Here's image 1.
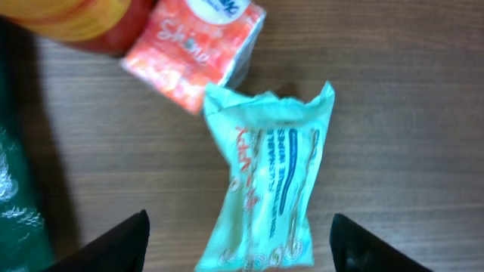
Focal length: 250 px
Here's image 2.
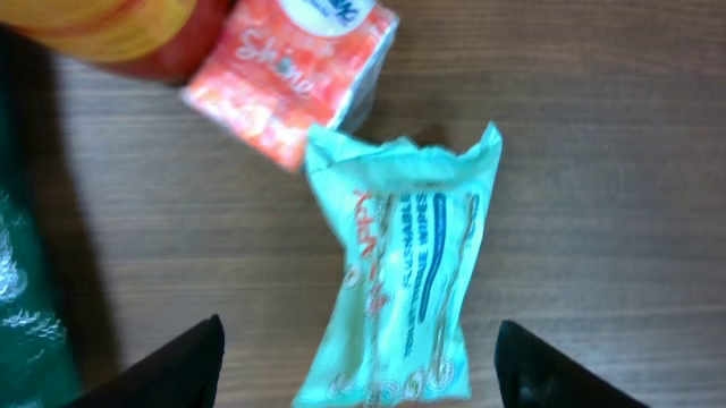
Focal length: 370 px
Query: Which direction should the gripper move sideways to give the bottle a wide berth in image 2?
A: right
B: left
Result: A
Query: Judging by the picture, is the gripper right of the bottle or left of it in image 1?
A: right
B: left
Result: A
